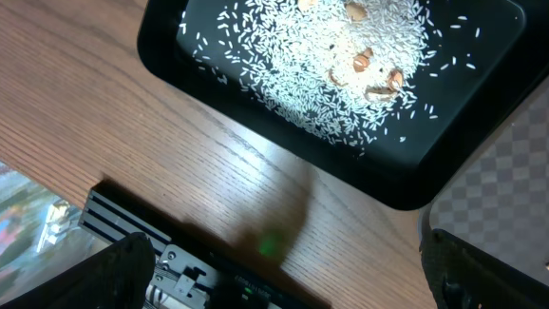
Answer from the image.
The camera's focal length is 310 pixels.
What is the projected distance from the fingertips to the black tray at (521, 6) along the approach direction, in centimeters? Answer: 17.2 centimeters from the fingertips.
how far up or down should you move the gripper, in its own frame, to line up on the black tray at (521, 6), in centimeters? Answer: Go 6.1 centimeters up.
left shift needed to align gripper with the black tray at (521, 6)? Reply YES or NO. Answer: NO
